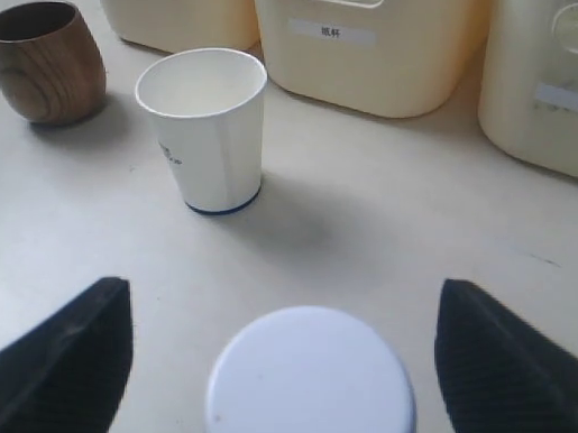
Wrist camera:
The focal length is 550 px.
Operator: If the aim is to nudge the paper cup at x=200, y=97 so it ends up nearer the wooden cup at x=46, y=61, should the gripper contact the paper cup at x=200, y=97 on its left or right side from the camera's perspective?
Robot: right
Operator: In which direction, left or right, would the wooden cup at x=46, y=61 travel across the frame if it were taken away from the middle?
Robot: left
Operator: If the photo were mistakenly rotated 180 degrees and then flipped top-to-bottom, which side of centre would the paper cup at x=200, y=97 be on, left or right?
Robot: right
